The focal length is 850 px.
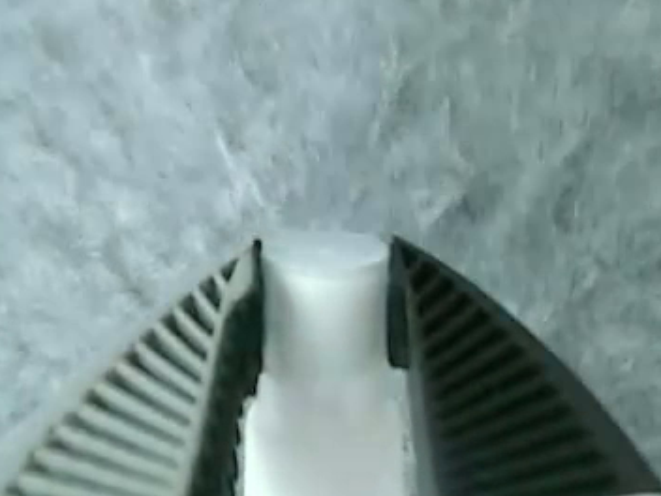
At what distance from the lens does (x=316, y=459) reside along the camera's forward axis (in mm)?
134

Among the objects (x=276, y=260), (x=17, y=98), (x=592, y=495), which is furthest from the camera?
(x=17, y=98)

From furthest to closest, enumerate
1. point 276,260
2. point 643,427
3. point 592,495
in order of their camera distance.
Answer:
point 643,427 > point 276,260 > point 592,495

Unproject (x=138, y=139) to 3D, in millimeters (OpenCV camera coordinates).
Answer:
(-50, -28, 222)

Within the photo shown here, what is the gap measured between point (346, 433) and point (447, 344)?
1.17 inches

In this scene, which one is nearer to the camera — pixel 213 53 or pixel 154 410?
pixel 154 410

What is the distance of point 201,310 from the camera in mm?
118

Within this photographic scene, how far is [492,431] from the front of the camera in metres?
0.10

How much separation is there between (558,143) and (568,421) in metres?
0.12

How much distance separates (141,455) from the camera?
0.09 m

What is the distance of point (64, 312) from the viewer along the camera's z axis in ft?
0.73

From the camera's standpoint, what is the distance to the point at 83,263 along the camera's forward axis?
0.22 metres

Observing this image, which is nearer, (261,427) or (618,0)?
(261,427)

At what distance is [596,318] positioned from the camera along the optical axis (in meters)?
0.20

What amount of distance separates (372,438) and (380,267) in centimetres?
2.7

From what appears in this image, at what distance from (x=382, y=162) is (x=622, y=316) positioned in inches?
2.73

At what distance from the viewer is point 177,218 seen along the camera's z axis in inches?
8.62

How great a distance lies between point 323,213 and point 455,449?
12.5 cm

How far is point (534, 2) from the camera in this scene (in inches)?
8.32

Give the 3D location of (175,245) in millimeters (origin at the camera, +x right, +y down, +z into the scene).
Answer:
(-39, -1, 218)

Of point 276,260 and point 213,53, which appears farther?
point 213,53

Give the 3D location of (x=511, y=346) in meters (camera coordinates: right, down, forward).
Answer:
(0.023, 0.013, 0.110)
